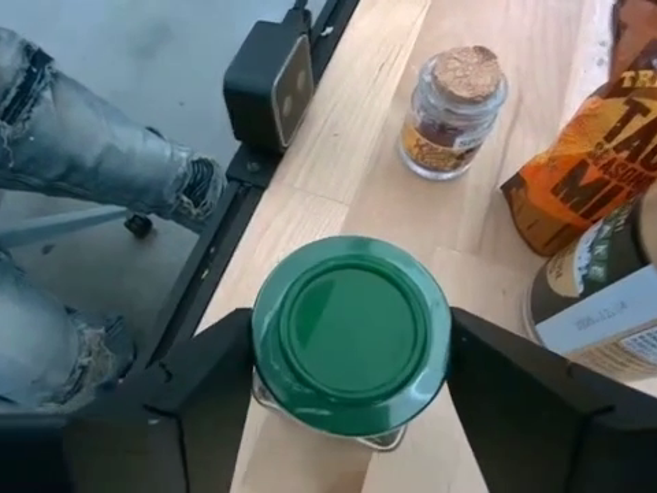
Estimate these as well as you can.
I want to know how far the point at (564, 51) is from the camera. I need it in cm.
It's about 28.3 cm away.

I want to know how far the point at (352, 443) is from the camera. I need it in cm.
It's about 18.9 cm away.

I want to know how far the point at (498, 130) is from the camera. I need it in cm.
It's about 25.7 cm away.

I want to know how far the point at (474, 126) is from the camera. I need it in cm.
It's about 20.7 cm away.

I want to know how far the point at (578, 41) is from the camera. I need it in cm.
It's about 28.6 cm away.

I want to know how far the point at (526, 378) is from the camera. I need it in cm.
It's about 7.2 cm away.

